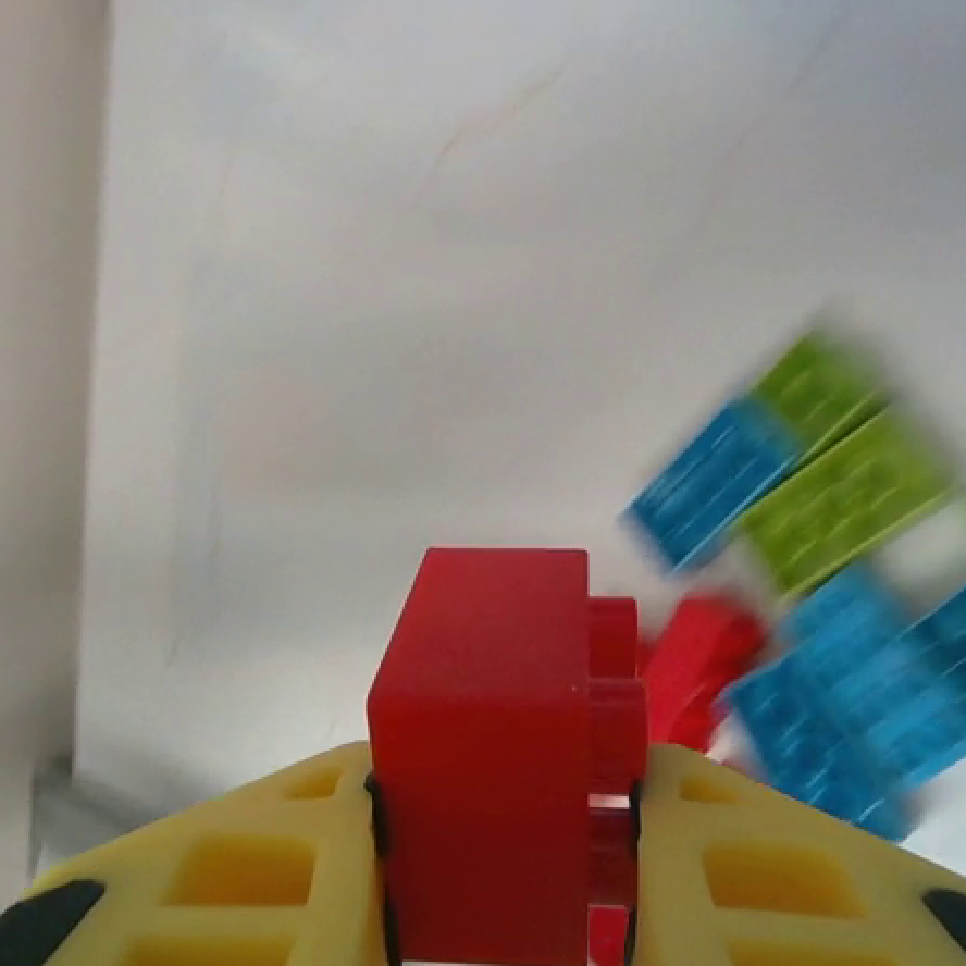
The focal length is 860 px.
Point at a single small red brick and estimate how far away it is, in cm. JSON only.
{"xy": [484, 773], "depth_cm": 7.7}
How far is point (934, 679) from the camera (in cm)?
25.1
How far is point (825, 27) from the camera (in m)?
0.303
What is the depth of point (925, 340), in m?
0.276
